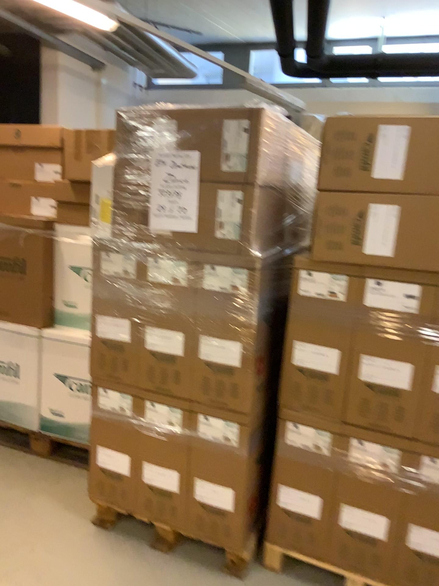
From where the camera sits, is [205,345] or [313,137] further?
[205,345]

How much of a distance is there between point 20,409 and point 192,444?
1383 millimetres

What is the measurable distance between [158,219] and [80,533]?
1.49 metres

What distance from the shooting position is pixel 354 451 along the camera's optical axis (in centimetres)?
189

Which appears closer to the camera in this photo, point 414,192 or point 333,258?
point 414,192

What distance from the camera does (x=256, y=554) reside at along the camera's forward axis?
2197mm

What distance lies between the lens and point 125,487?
223 centimetres

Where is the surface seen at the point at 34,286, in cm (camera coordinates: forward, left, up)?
(278, 105, 0)

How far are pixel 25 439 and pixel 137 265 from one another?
5.27ft

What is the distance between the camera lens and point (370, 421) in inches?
72.6

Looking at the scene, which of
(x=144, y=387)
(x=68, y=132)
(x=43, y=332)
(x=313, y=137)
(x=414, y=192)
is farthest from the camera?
(x=43, y=332)

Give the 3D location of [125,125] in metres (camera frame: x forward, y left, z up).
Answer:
(1.91, 0.37, 0.63)

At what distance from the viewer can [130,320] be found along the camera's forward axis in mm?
2037

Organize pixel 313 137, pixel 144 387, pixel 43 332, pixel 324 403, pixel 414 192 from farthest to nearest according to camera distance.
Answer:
pixel 43 332 > pixel 144 387 > pixel 324 403 > pixel 313 137 > pixel 414 192

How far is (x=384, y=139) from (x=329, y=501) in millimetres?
1408

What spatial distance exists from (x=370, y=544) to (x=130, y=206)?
1.65 meters

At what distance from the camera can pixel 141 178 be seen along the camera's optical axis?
1.91m

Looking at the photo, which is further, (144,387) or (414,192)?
(144,387)

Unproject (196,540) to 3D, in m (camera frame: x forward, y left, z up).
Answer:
(2.21, 0.10, -1.15)

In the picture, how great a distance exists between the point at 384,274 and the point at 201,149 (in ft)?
2.65

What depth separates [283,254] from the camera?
205 cm

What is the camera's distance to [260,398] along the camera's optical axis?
2164 millimetres

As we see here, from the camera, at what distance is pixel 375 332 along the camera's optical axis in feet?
5.87
